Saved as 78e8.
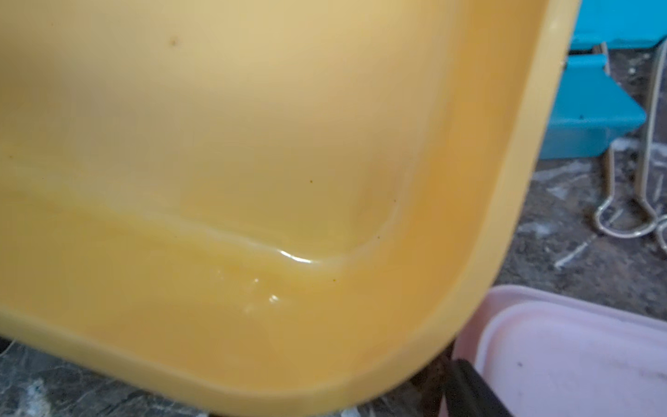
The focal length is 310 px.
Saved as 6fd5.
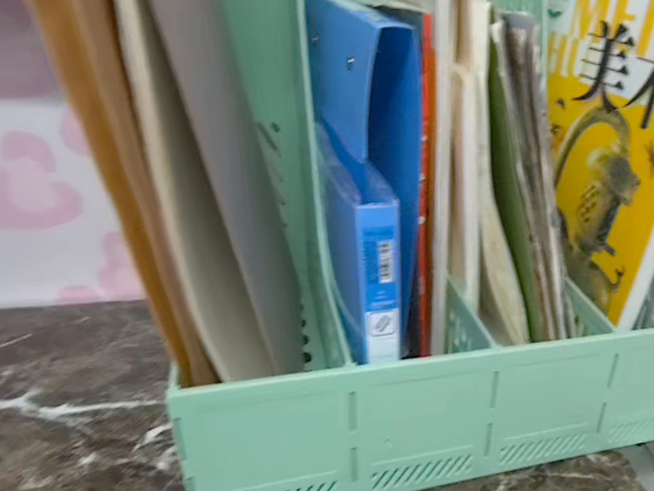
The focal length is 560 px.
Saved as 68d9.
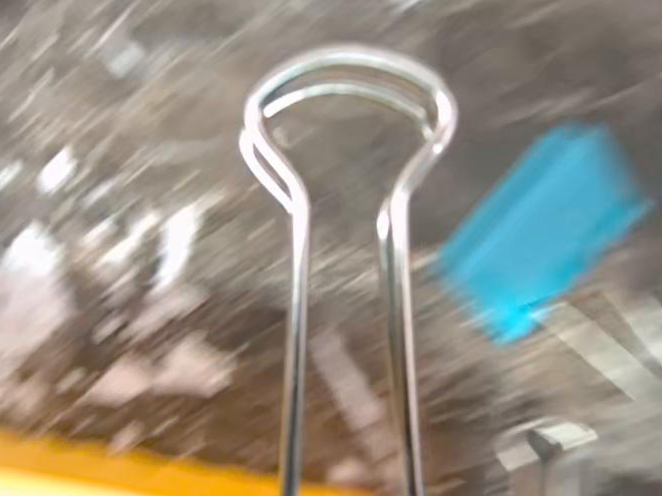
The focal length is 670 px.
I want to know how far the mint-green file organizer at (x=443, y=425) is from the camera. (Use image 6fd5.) 31 centimetres
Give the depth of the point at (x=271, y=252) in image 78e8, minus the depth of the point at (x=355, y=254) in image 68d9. -8 centimetres
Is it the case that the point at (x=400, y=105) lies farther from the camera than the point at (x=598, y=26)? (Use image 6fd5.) No
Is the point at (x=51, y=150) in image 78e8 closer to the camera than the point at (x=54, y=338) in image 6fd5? Yes
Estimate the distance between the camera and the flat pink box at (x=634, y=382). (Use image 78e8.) 8 centimetres
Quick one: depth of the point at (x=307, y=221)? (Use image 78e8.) 12 centimetres
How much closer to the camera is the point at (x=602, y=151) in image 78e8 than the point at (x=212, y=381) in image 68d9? 11 centimetres
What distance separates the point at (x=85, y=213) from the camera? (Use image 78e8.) 13 centimetres
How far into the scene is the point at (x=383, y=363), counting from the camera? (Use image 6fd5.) 29 centimetres
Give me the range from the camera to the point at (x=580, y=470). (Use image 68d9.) 20 centimetres
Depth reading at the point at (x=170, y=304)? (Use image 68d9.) 22 centimetres
